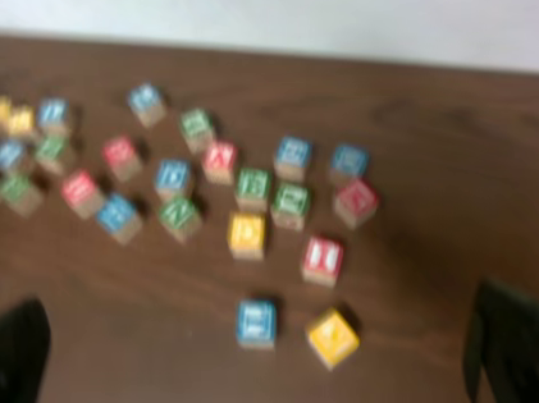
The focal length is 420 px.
Query: Should a gripper that must stay clear of the blue block at (348, 161) avoid moving right from the cube at (257, 311), as seen by the camera?
Result: Yes
Query: To help a person at the camera spot the cube at (257, 311), should I tell them it's right or left of the blue block at (348, 161)?
Result: Left
